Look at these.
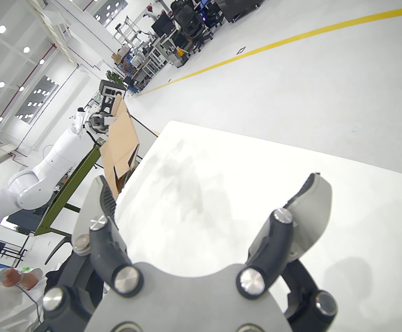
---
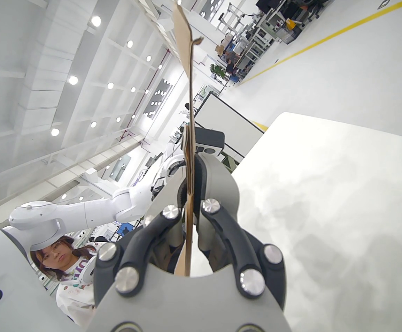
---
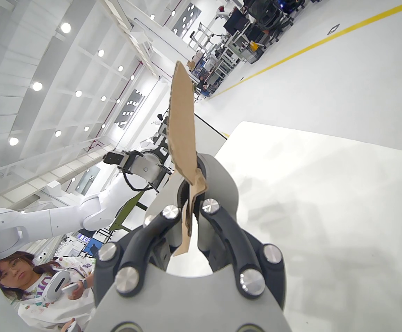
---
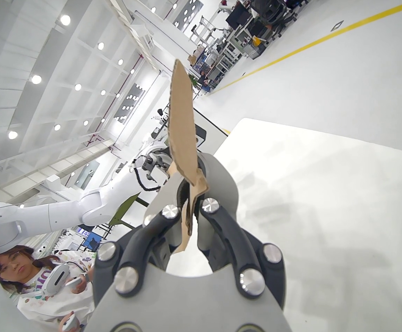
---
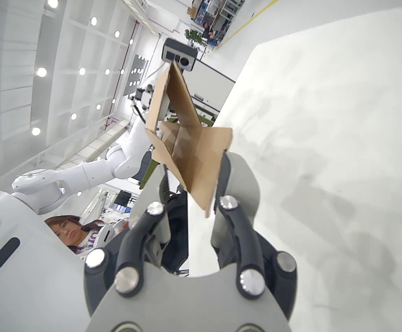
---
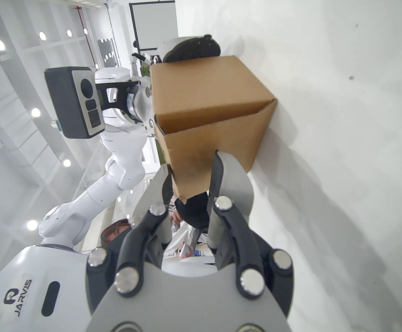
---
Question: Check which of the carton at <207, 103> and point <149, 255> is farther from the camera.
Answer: The carton at <207, 103> is further away.

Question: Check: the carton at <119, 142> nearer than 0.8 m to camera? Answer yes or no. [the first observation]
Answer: yes

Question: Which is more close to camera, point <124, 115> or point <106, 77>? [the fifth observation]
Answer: Point <106, 77>, by the look of it.

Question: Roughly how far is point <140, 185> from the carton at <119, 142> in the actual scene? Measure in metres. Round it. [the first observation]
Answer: Estimated: 0.4 m.

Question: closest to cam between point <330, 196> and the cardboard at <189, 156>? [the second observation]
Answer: The nearer one is the cardboard at <189, 156>.

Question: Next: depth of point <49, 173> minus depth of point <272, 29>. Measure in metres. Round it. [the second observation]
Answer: Point <49, 173> is farther by 2.1 m.

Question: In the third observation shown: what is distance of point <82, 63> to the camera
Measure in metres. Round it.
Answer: Maybe 4.3 m.

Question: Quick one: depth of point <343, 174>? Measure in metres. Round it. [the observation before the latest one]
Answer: About 0.2 m.

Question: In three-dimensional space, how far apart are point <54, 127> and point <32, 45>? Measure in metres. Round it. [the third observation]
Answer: Approximately 2.1 m.

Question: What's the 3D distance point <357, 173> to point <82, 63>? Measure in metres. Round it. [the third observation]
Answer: Best guess: 6.0 m.

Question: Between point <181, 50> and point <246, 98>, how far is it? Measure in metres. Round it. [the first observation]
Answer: 1.9 m

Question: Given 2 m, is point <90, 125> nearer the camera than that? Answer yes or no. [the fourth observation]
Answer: no

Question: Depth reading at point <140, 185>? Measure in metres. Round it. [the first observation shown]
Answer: Looks like 0.7 m.

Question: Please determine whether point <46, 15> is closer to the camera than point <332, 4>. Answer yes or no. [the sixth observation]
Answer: no

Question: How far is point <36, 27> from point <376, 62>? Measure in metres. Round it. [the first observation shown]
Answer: About 7.0 m apart.

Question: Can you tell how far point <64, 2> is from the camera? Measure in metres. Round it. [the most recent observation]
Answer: About 3.8 m from the camera.

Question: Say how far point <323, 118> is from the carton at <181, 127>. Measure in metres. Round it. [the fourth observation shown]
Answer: Best guess: 1.4 m.

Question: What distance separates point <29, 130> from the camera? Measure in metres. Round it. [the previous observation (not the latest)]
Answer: It's roughly 3.9 m from the lens.

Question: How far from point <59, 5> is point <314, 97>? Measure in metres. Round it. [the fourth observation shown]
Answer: Roughly 5.2 m in a straight line.

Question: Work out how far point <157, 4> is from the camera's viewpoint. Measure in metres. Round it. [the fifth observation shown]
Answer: About 3.8 m from the camera.

